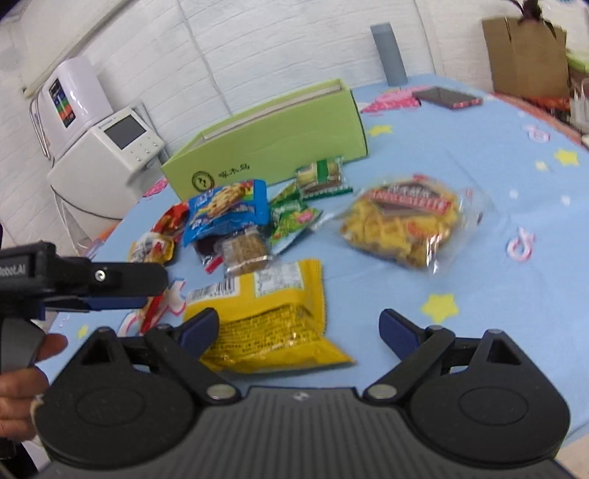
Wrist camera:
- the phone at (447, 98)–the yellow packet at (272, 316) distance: 48.8 cm.
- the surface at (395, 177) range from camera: 27.6 cm.
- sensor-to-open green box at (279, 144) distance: 32.4 cm.
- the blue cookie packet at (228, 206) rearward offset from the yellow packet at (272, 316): 11.1 cm.
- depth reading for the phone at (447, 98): 40.1 cm.
